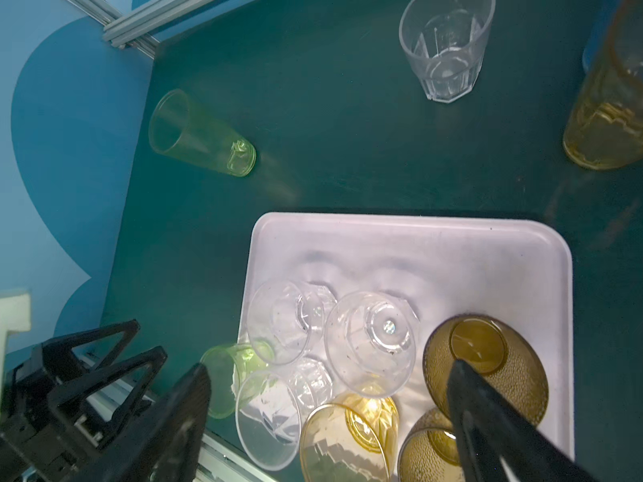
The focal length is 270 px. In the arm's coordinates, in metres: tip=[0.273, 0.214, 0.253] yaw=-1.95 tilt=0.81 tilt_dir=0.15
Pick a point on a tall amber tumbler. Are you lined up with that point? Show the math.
Tall amber tumbler: pixel (606, 137)
Going straight down, the gripper lands at: (421, 322)
Gap right in the image: about 0.156 m
Gap up in the image: about 0.142 m
Image right, in the arm's axes = (cos(yaw), sin(yaw)) = (cos(-1.95), sin(-1.95)) = (-0.370, -0.929)
Image up, in the arm's axes = (-sin(yaw), cos(yaw)) = (0.929, -0.370)
Move = gap right * image right + gap up * image up = 0.156 * (-0.370, -0.929) + 0.142 * (0.929, -0.370) = (0.074, -0.197) m
Goal = tip + move = (0.273, 0.214) + (0.074, -0.197) = (0.347, 0.017) m
Distance to move = sqrt(0.074^2 + (-0.197)^2) = 0.210 m
Lined up (within 0.02 m)? 0.210 >= 0.02, so no
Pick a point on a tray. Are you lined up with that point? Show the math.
Tray: pixel (458, 265)
Going straight down, the gripper lands at: (421, 322)
Gap right in the image: about 0.042 m
Gap up in the image: about 0.058 m
Image right, in the arm's axes = (cos(yaw), sin(yaw)) = (cos(-1.95), sin(-1.95)) = (-0.370, -0.929)
Image up, in the arm's axes = (-sin(yaw), cos(yaw)) = (0.929, -0.370)
Move = gap right * image right + gap up * image up = 0.042 * (-0.370, -0.929) + 0.058 * (0.929, -0.370) = (0.038, -0.060) m
Goal = tip + move = (0.273, 0.214) + (0.038, -0.060) = (0.311, 0.154) m
Distance to move = sqrt(0.038^2 + (-0.060)^2) = 0.071 m
Lined up (within 0.02 m)? 0.071 >= 0.02, so no
